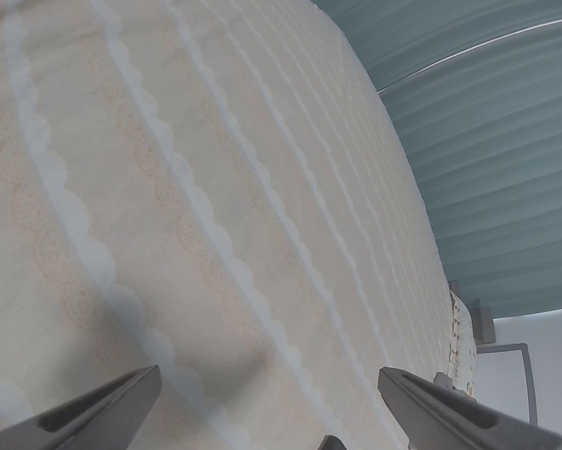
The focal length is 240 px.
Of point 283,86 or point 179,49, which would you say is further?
point 283,86

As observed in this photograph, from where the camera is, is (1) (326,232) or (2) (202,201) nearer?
(2) (202,201)

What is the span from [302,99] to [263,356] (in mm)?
334

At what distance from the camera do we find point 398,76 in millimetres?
1183

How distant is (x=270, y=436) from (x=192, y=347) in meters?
0.101

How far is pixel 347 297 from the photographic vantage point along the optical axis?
0.268m

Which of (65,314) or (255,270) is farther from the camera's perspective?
(255,270)

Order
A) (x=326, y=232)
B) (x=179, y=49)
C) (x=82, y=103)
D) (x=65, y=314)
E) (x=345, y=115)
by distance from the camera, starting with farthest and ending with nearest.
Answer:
(x=345, y=115) → (x=326, y=232) → (x=179, y=49) → (x=82, y=103) → (x=65, y=314)

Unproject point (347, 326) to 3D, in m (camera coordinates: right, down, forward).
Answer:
(0.078, 0.115, 0.253)

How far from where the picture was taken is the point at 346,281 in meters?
0.276

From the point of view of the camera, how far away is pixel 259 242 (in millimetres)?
190

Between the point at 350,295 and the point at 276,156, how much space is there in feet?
0.596

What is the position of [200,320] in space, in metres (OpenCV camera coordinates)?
(-0.050, 0.058, 0.133)

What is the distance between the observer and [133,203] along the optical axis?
0.411 feet

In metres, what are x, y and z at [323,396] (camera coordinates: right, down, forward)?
(0.044, 0.165, 0.193)

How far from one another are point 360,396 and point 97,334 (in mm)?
292

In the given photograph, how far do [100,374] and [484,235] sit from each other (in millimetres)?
1766

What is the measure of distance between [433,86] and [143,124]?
5.007 feet

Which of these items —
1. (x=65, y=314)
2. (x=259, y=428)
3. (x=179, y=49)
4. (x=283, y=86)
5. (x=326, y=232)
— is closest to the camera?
(x=65, y=314)

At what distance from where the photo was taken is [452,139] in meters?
1.165

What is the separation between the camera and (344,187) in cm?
34.5

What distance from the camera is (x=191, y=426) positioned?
104 mm

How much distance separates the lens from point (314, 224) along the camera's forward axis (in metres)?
0.257
